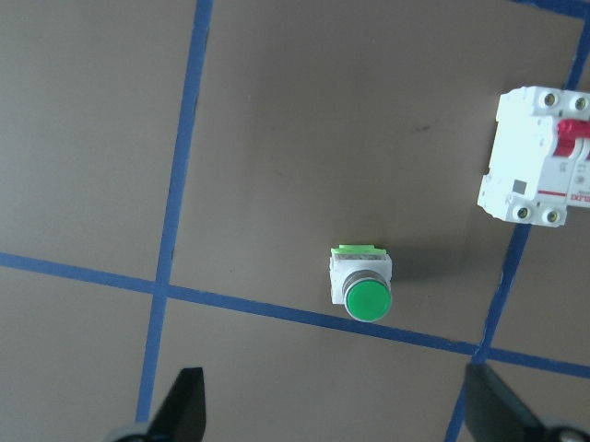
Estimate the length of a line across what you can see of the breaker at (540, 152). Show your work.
Real span ≈ 7.8 cm
Opposite edges: (531, 223), (549, 88)
Span in pixels = √((549 − 531)² + (223 − 88)²) = 136 px
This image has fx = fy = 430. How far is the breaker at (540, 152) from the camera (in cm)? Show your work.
Depth = focal length × real span ÷ span in pixels = 430 × 7.8 ÷ 136 = 24.7 cm
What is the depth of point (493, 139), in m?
0.285
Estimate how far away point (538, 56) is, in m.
0.272
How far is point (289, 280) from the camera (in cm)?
30.8
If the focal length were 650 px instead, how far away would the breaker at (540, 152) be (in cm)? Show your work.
Depth = focal length × real span ÷ span in pixels = 650 × 7.8 ÷ 136 = 37.3 cm
